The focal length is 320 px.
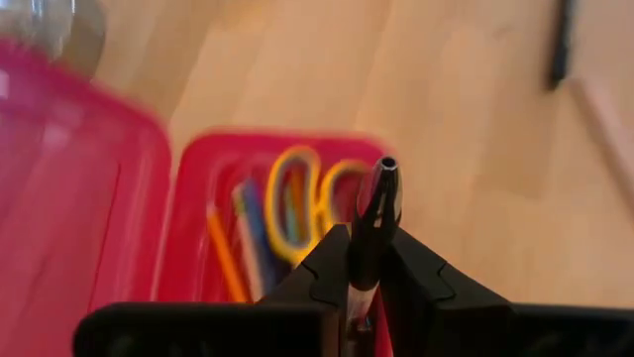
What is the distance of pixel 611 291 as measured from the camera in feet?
0.670

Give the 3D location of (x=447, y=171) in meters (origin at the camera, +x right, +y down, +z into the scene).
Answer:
(0.091, -0.008, 0.230)

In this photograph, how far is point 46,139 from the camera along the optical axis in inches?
10.01

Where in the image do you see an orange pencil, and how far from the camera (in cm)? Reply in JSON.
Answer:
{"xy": [222, 252], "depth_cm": 21.6}

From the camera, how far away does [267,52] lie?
262 mm

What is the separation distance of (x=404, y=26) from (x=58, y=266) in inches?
12.61

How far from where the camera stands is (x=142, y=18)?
278 millimetres

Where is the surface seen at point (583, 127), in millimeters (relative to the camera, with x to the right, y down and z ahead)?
(192, -40, 231)

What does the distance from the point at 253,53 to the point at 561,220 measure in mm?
260

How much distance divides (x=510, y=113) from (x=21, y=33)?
37.1 cm

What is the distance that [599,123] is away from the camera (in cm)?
23.0

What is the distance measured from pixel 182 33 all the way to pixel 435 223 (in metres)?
0.256

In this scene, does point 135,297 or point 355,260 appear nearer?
point 355,260

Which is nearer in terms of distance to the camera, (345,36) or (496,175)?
(496,175)

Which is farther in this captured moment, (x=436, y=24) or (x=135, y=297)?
(x=436, y=24)

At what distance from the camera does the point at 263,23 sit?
0.270 metres

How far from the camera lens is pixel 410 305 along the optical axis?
0.225 ft

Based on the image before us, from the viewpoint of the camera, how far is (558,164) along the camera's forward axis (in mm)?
226
